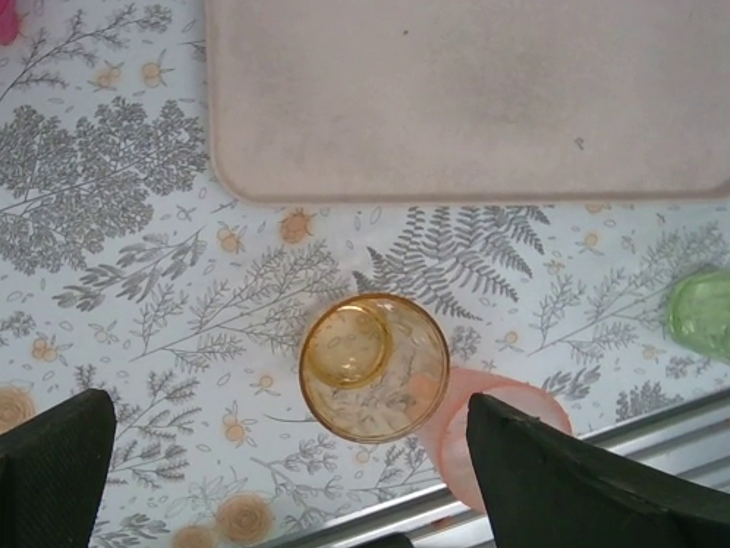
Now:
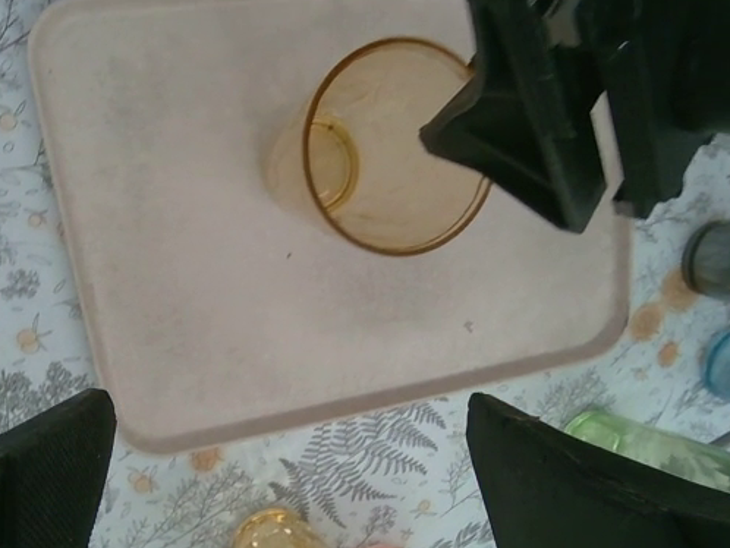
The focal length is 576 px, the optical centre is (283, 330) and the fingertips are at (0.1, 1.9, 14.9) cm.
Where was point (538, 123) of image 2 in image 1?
out of view
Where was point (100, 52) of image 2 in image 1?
out of view
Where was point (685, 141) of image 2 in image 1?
out of view
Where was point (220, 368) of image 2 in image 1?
[323, 134]
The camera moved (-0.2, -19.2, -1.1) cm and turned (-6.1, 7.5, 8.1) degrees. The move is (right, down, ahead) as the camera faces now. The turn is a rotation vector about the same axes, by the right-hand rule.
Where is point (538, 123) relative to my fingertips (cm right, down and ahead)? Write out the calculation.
Match in image 1: out of view, so can't triangulate
Estimated depth ~ 15.4 cm
Right of the camera = (x - centre x) * depth / focal length = (538 - 283) * 15.4 / 576 = 6.8 cm
Down from the camera = (y - centre y) * depth / focal length = (123 - 330) * 15.4 / 576 = -5.5 cm
Offset = (right, down, depth) - fingertips = (6.8, -5.5, 15.4) - (0.1, 1.9, 14.9) = (6.7, -7.4, 0.5) cm
Would closing now pinch that exact spot? no
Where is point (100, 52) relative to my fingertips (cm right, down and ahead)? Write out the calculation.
Match in image 1: out of view, so can't triangulate
Estimated depth ~ 31.6 cm
Right of the camera ~ -10.1 cm
Down from the camera ~ -15.5 cm
Offset = (right, down, depth) - fingertips = (-10.1, -15.5, 31.6) - (0.1, 1.9, 14.9) = (-10.2, -17.4, 16.7) cm
Would closing now pinch that exact spot? no
